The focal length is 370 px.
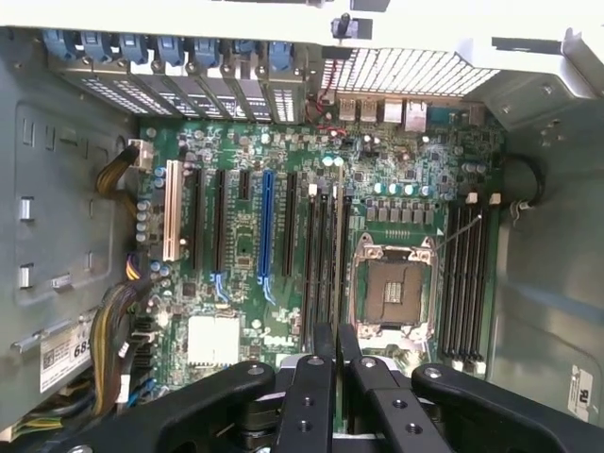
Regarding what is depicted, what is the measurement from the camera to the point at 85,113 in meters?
0.253

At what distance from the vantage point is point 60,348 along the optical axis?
243 millimetres

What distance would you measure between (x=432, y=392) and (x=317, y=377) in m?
0.030

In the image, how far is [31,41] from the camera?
199 millimetres

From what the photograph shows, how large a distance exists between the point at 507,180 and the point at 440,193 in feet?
0.190

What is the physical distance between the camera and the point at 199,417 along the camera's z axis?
0.279ft

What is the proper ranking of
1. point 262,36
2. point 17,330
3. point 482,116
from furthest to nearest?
1. point 482,116
2. point 17,330
3. point 262,36

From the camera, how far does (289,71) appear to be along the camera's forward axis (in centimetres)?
21.4

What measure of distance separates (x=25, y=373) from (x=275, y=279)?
0.184 m

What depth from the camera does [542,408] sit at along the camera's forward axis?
0.272ft

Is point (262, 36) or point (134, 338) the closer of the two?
point (262, 36)

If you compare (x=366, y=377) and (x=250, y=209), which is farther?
(x=250, y=209)

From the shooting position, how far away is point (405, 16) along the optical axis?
6.66 inches

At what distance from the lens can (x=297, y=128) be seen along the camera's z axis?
1.056 ft

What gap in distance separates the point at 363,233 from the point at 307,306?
0.081 metres

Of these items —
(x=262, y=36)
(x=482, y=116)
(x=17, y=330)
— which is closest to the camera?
(x=262, y=36)

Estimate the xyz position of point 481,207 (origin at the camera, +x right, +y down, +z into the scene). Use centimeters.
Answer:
(15.8, -2.1, 32.4)

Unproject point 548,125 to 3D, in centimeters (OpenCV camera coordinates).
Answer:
(16.6, -7.0, 24.6)

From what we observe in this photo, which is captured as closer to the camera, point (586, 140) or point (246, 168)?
point (586, 140)

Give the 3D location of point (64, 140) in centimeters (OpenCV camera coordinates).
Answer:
(-15.0, -5.8, 23.4)

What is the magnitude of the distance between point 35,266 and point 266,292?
164mm

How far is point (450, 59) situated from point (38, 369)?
0.309 meters

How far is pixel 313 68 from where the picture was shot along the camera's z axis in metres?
0.243
